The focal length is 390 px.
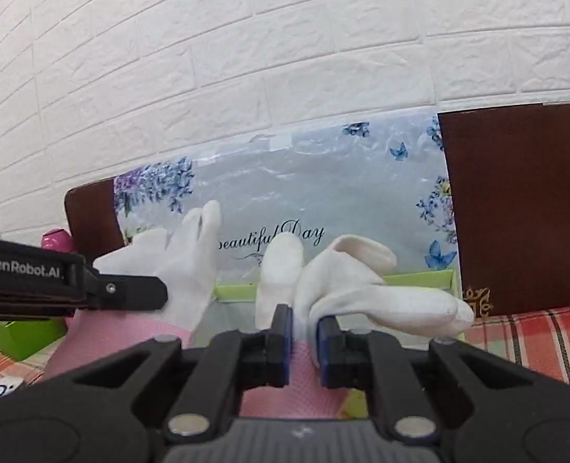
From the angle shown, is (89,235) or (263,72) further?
(89,235)

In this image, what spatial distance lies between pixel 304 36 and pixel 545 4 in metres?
0.299

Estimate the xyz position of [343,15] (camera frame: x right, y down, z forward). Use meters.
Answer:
(0.067, -0.256, 0.404)

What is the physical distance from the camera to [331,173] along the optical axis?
1.449ft

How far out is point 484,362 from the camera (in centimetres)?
7.5

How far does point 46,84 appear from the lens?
0.613 metres

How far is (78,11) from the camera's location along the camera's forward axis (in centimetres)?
54.0

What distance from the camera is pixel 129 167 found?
58.2cm

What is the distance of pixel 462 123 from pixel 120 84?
50.1 cm

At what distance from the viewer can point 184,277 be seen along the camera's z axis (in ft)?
0.770

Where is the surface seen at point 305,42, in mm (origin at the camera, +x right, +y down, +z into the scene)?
(23, -230, 431)

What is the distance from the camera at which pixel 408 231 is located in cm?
42.7

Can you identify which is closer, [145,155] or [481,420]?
[481,420]

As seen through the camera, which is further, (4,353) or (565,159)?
(4,353)

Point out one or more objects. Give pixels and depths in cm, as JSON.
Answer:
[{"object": "green lid", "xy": [20, 335], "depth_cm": 54.1}, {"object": "pink bottle", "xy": [56, 240], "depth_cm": 59.3}]

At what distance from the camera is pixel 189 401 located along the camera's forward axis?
65mm

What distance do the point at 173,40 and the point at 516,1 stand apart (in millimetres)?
458

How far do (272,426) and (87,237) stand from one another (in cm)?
68.3
